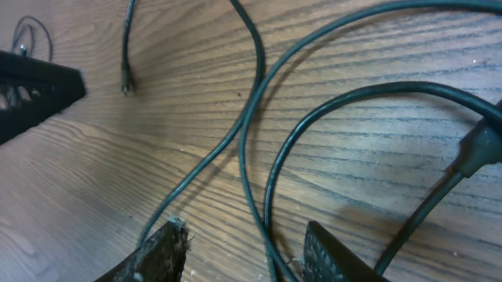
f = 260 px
The TCP, moving up or down in the tool frame to center on the small plug at (480, 153), needs to go 2.7 cm up.
In this image, the depth of the small plug at (480, 153) is roughly 9.5 cm.
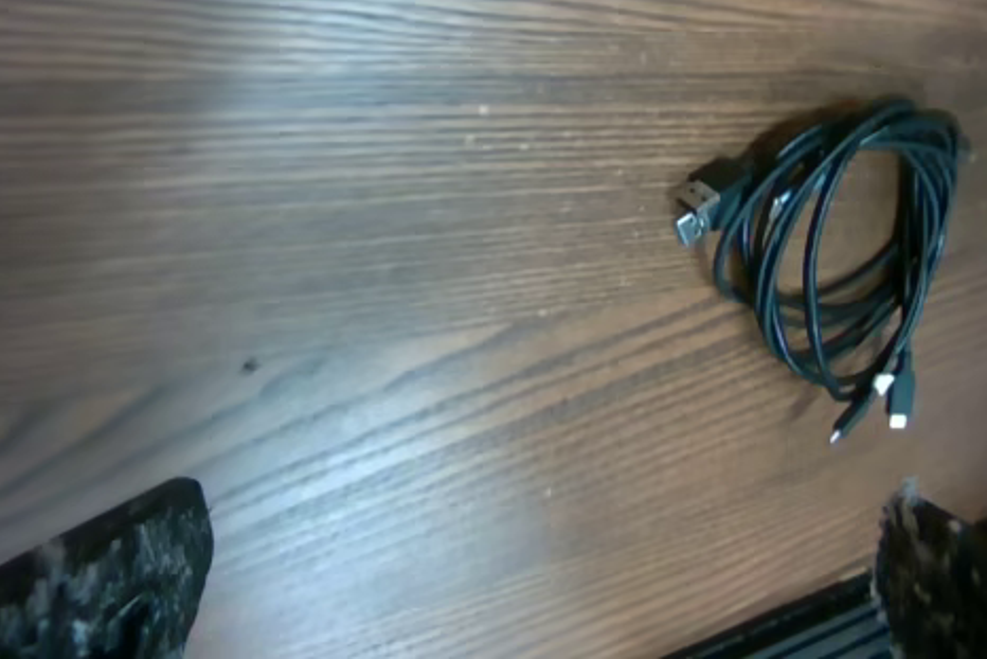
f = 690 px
In this image, the depth of the black USB plug at (712, 191) is roughly 26.7 cm.
